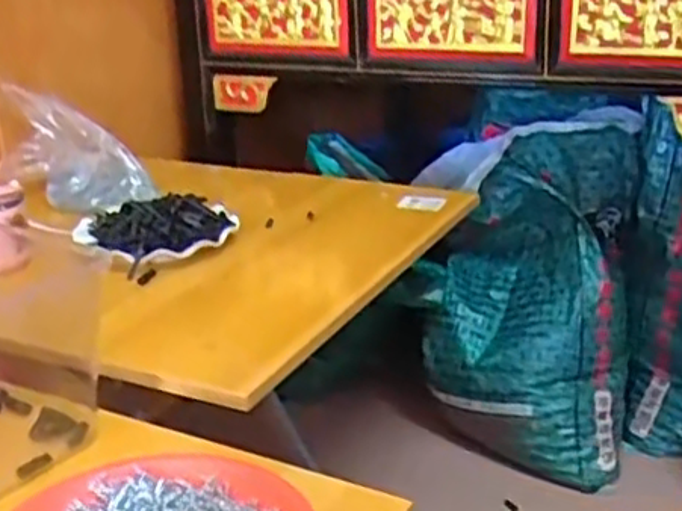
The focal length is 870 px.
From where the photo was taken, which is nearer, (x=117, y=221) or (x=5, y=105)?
(x=117, y=221)

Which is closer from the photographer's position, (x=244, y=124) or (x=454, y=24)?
(x=454, y=24)

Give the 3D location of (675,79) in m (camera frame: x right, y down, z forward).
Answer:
(0.442, -0.233, 1.147)

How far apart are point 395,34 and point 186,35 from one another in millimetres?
370

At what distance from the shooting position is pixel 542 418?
1.40m

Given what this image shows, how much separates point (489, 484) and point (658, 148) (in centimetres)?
62.0

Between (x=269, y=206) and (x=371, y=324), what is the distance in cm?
29.5

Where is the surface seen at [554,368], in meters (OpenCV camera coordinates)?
(0.341, 0.180, 1.390)

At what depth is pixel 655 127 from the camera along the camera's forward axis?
54.97 inches

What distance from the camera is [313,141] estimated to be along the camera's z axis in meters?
1.49

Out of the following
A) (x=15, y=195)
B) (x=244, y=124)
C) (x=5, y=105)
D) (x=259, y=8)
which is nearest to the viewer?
(x=15, y=195)

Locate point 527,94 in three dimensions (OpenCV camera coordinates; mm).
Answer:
(299, -259, 1399)

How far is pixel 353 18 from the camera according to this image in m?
1.30

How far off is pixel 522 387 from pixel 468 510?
0.23 metres

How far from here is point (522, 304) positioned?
146.4cm

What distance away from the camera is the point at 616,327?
1441 millimetres

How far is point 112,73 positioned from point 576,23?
0.76 m

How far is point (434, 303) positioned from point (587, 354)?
266mm

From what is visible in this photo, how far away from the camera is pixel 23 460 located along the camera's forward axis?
0.62m

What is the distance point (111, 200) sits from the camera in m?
1.15

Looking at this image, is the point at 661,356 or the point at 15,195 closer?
the point at 15,195

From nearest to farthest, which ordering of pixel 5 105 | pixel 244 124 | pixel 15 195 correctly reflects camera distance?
pixel 15 195 → pixel 5 105 → pixel 244 124

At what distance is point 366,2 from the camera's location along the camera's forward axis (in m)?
1.27
